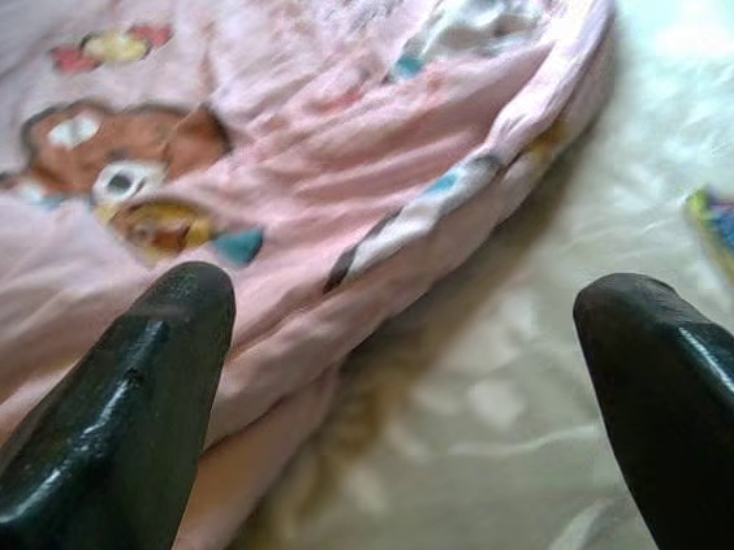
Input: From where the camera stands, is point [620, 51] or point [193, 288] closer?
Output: point [193, 288]
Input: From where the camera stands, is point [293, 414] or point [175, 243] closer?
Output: point [293, 414]
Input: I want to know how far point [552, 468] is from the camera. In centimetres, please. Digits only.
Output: 27.0
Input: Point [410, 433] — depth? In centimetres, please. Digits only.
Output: 28.2
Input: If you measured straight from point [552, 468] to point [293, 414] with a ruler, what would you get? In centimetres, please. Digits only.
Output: 13.7
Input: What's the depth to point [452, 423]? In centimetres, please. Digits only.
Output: 28.5
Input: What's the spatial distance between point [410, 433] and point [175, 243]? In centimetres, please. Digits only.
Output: 17.2
